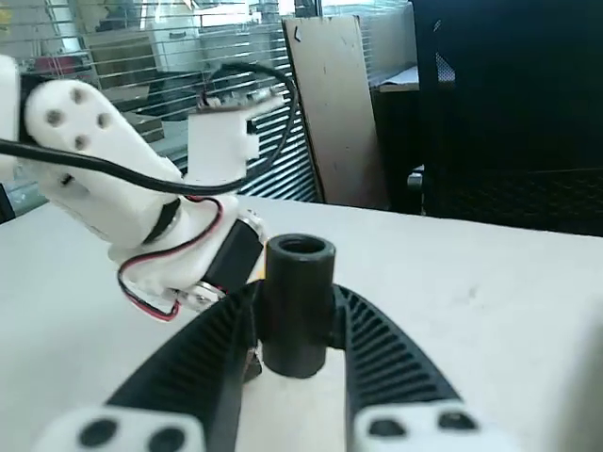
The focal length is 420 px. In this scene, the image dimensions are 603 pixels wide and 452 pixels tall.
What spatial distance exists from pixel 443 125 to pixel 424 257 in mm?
430

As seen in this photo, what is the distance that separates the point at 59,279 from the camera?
427 millimetres

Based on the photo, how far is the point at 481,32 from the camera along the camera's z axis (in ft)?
2.15

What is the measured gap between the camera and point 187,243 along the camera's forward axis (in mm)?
227

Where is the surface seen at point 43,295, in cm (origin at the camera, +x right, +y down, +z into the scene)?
(-25.1, 6.5, 40.2)

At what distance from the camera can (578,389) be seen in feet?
0.80

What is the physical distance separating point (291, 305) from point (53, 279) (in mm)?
405

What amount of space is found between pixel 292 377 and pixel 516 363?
0.654 ft

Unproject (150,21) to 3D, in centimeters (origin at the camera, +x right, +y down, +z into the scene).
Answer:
(-36.8, -47.2, 98.1)

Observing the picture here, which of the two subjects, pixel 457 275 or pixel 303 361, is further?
pixel 457 275

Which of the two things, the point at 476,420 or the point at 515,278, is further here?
the point at 515,278

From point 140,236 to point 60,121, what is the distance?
0.212 feet

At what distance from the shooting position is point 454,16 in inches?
26.06

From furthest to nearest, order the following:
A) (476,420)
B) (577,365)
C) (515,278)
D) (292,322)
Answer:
(515,278) → (577,365) → (292,322) → (476,420)

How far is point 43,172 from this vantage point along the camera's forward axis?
0.19m

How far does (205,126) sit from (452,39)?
1.853 feet

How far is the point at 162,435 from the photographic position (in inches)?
2.82

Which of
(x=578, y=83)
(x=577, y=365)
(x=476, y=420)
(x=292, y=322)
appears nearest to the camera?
(x=476, y=420)

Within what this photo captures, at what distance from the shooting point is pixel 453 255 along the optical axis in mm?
395

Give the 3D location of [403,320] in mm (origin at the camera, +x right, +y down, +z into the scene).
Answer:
(69, 70, 316)

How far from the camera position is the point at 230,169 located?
0.26 meters

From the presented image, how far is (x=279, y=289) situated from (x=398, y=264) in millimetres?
292

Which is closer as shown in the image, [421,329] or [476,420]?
[476,420]
